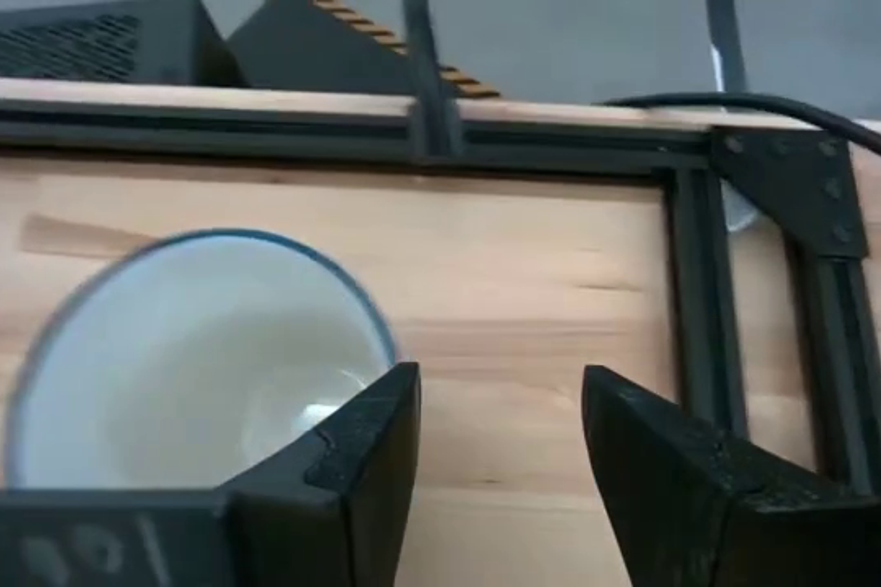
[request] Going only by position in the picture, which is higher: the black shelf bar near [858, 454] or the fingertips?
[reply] the fingertips
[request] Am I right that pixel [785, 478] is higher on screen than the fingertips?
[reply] no
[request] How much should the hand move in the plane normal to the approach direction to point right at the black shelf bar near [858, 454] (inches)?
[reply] 5.2 inches to the right / 2.3 inches down
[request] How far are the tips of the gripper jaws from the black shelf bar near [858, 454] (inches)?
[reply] 6.1 inches
